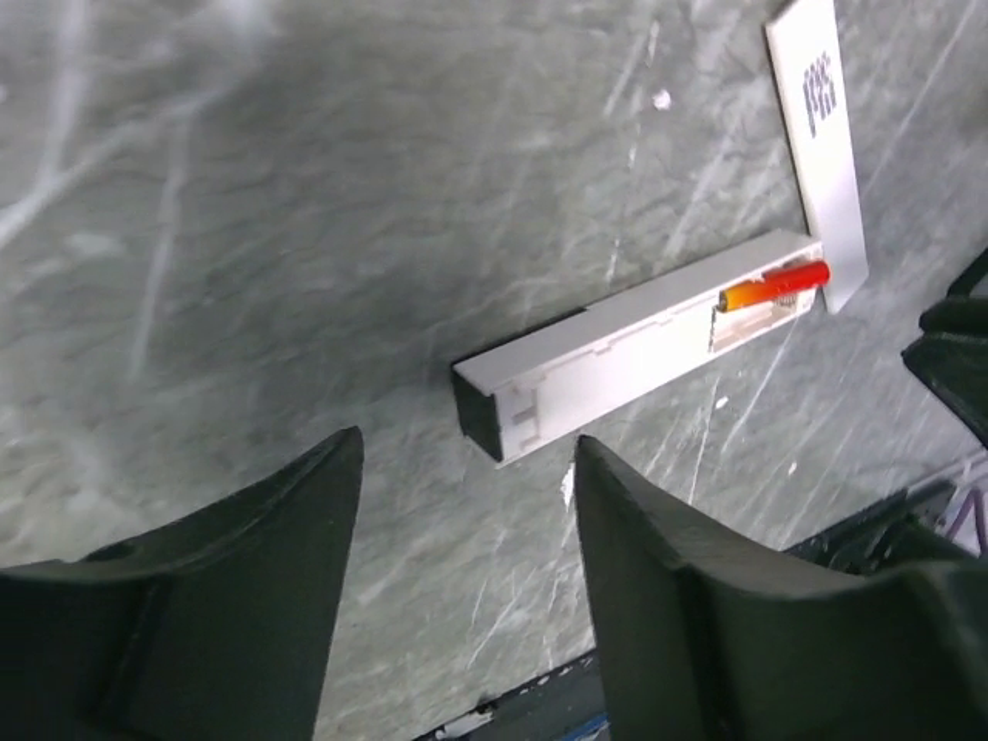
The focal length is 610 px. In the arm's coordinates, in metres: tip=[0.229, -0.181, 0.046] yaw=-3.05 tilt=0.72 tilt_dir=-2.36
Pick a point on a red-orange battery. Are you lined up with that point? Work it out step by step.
Red-orange battery: pixel (783, 281)
Going straight down, the gripper lands at: (402, 388)
Gap right in the image ≈ 0.133 m
Gap up in the image ≈ 0.019 m
Image right, in the arm's axes = (cos(yaw), sin(yaw)) = (cos(-3.05), sin(-3.05)) = (-0.996, -0.091)
Image up, in the arm's axes = (-sin(yaw), cos(yaw)) = (0.091, -0.996)
Move = gap right × image right + gap up × image up = 0.133 × (-0.996, -0.091) + 0.019 × (0.091, -0.996) = (-0.131, -0.031) m
Goal = tip + move = (0.229, -0.181) + (-0.131, -0.031) = (0.098, -0.212) m
Length of the move = √((-0.131)² + (-0.031)²) = 0.135 m
Lined up (within 0.02 m)? 0.135 ≥ 0.02, so no
